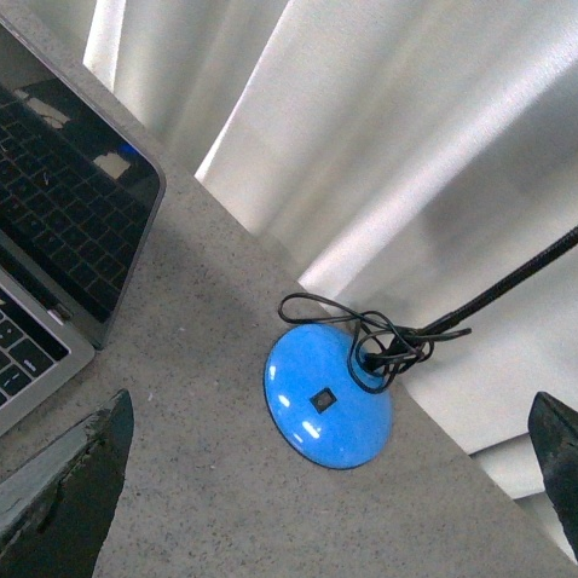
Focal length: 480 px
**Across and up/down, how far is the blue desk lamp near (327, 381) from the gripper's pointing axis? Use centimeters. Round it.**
3 to the right and 21 down

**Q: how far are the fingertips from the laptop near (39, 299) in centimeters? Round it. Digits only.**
31

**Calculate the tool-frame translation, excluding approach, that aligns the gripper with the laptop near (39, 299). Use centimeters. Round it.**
19 to the left and 11 down

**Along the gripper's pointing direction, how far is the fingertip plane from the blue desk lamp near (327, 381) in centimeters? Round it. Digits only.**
26

